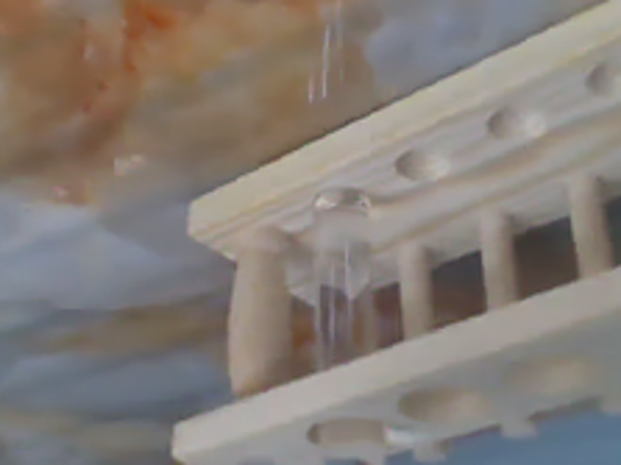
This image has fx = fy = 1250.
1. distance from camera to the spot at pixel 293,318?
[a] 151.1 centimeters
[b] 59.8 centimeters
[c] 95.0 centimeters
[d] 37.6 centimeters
d
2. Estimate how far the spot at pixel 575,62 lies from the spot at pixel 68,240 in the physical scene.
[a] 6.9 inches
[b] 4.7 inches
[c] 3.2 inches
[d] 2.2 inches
a
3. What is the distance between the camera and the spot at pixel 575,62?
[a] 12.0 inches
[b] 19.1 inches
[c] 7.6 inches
a
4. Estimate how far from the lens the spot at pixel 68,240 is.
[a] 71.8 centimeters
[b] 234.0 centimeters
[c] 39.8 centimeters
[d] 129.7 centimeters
c
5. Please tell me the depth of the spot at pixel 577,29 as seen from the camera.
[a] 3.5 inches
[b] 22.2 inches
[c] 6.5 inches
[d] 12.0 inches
d
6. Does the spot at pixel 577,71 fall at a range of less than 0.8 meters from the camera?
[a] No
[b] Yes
b
